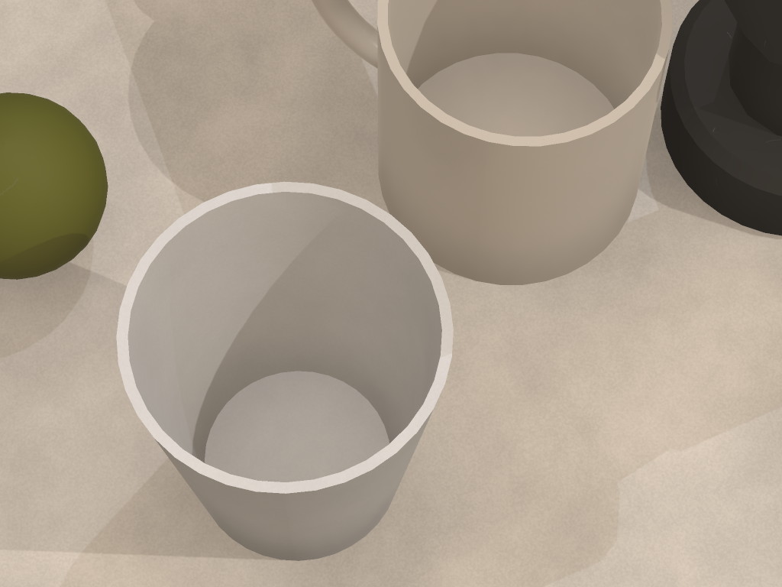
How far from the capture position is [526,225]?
69.8 centimetres

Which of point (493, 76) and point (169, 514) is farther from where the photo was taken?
point (493, 76)

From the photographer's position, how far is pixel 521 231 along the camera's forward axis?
70.2 cm

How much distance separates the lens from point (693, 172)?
2.422 feet

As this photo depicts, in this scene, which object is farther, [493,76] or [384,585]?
[493,76]

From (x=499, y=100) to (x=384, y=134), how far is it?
6.6cm

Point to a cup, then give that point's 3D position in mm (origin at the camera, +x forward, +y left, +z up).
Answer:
(287,361), at (717, 31, -20)

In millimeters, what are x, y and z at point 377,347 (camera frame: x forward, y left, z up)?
(689, 4, -16)

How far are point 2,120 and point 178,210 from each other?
7.3 cm

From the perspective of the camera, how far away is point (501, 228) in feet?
2.298

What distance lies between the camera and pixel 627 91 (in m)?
0.738

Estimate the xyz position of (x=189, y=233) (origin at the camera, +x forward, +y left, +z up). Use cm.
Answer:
(63.8, 5.4, 1.6)

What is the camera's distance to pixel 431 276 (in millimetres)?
628

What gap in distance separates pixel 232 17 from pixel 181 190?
6.5 cm

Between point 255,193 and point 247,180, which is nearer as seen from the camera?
point 255,193

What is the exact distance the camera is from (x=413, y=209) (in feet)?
2.362

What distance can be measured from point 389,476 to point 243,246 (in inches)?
3.04

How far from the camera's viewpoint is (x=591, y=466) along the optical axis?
0.715 meters
